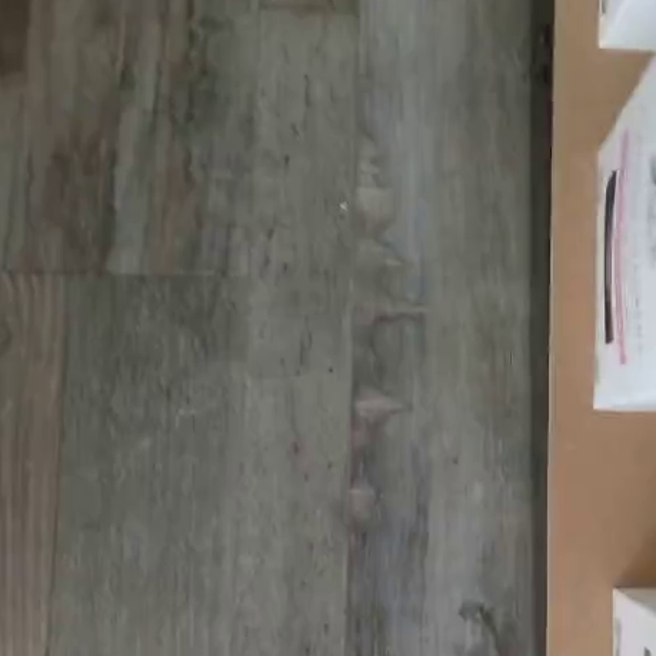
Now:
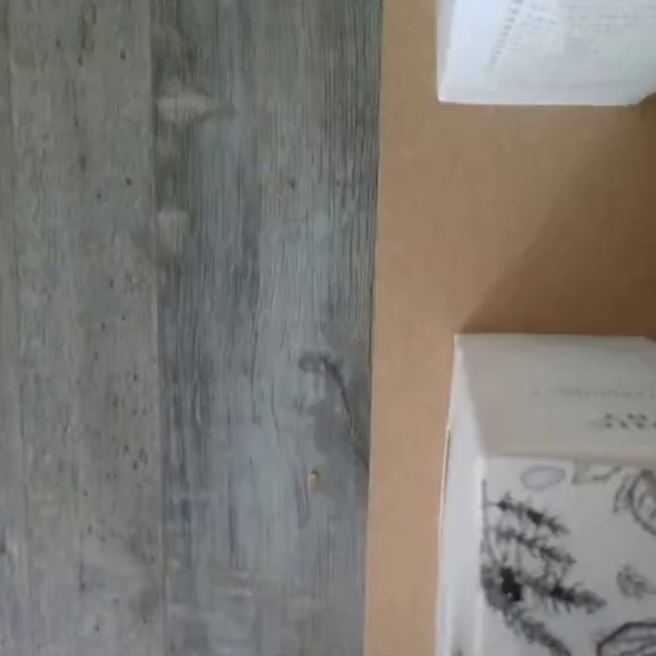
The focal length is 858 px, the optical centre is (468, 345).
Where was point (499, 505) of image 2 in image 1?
out of view
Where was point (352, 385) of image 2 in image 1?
[503, 631]
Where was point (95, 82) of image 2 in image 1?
[308, 389]
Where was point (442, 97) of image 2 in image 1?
[596, 406]
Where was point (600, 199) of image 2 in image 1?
out of view
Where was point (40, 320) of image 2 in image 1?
[252, 580]
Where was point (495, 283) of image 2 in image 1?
[641, 545]
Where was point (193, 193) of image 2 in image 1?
[379, 472]
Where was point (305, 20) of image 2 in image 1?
[466, 340]
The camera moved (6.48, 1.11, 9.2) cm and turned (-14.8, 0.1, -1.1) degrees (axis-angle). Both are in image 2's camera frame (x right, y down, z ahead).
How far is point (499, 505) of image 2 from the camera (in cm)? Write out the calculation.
In image 1: out of view, so can't triangulate
Depth by eye ~ 11.2 cm
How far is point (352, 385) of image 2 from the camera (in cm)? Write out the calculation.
In image 1: (503, 631)
Lens distortion: small
With the camera's turn undone = (503, 631) rotated by (14.8, -0.1, 1.1) degrees = (497, 400)
Shift in x = 497 - 352 = 145 px
Pixels from centre = 497 - 468 = 29 px
Depth = (focal length * move right - pixels from centre * move ahead) / shift = (858 * 6.48 - 29 * 9.2) / 145 = (5559.84 - 266.8) / 145 = 5293.04 / 145 = 36.5 cm
